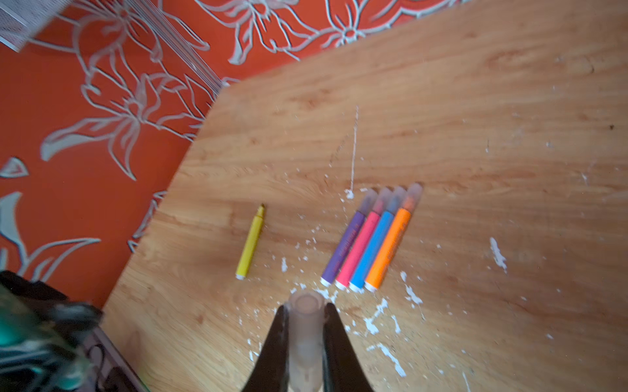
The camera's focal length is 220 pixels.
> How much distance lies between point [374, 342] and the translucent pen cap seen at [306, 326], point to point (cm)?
about 20.3 centimeters
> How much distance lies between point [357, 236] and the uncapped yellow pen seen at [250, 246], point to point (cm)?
about 18.1 centimeters
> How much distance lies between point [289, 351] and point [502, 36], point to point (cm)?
about 45.9 centimeters
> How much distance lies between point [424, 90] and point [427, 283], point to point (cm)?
about 26.9 centimeters
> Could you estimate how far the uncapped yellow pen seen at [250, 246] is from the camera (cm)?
about 36.7 centimeters
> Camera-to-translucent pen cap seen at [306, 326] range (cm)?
about 7.7 centimeters
